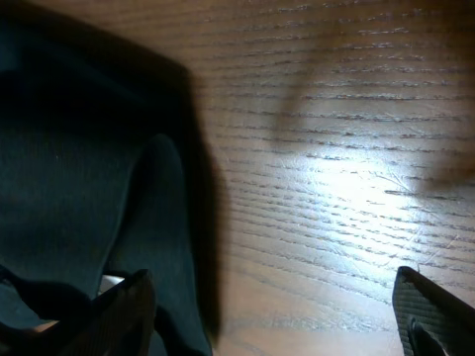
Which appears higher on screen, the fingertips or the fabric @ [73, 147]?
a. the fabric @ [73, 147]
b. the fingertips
a. the fabric @ [73, 147]
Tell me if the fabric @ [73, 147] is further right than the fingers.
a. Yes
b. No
b. No
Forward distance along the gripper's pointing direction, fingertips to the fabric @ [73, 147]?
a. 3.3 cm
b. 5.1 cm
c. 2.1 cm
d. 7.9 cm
b. 5.1 cm
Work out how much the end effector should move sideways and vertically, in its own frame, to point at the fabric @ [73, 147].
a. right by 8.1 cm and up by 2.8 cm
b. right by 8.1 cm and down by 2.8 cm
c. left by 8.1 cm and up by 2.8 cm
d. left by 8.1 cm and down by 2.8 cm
c. left by 8.1 cm and up by 2.8 cm
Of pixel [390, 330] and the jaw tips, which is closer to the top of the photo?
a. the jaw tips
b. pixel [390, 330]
a. the jaw tips
